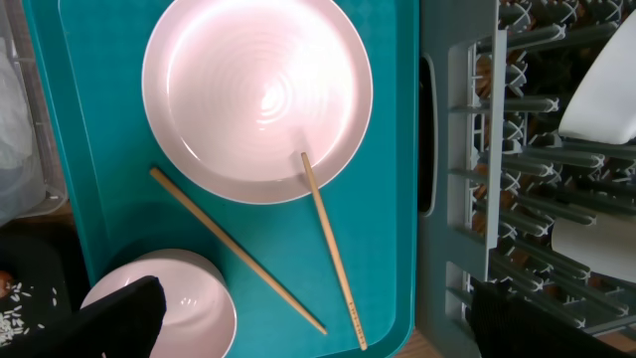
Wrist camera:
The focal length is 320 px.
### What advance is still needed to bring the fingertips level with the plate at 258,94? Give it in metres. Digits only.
0.212

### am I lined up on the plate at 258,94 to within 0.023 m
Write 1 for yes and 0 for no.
0

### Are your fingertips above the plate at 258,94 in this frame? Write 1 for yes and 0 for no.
0

